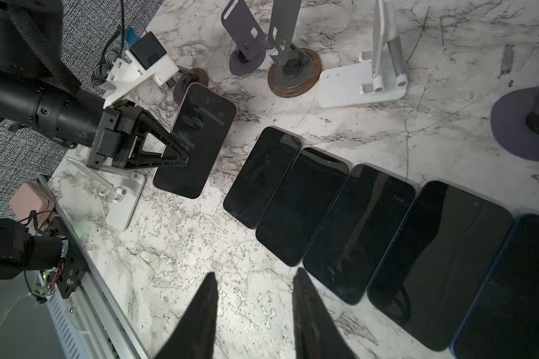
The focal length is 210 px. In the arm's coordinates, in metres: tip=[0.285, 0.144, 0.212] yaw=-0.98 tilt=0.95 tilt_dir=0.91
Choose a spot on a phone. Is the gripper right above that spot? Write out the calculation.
Phone: at (197, 137)
Where the gripper would land: (306, 269)
Offset right in the picture ≈ -0.119 m
Offset up in the picture ≈ 0.160 m
Picture right, in the arm's axes = (cos(yaw), sin(yaw)) = (cos(-0.98), sin(-0.98)) = (0.557, -0.830)
Picture up, in the arm's axes = (-sin(yaw), cos(yaw)) = (0.830, 0.557)
Move = offset right * picture right + offset up * picture up = -0.119 * (0.557, -0.830) + 0.160 * (0.830, 0.557) = (0.067, 0.188) m
Target = tip + move = (0.285, 0.144) + (0.067, 0.188) = (0.352, 0.332) m
Distance to move = sqrt(0.067^2 + 0.188^2) = 0.200 m
Lined up (within 0.02 m)? 0.200 >= 0.02, so no
